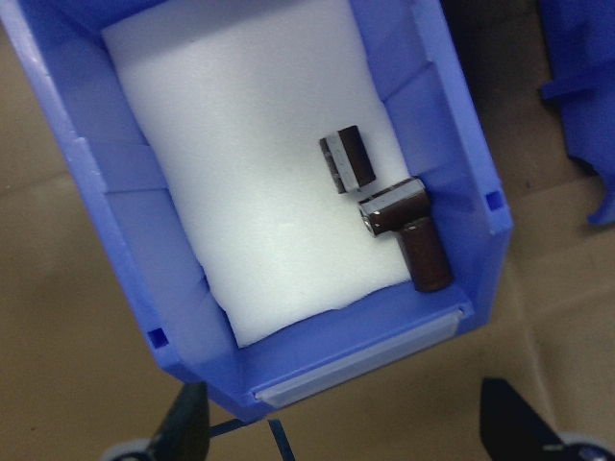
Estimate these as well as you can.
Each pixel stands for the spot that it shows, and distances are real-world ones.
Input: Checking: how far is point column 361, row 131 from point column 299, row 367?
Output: 17.5 cm
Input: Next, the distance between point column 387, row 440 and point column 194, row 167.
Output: 28.7 cm
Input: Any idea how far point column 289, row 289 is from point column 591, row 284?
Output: 26.4 cm
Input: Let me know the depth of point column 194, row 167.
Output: 32.9 cm
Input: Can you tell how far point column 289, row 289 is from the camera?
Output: 34.5 cm
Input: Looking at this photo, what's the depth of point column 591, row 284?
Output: 38.6 cm
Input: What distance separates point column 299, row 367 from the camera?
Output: 28.7 cm
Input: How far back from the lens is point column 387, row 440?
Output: 39.4 cm
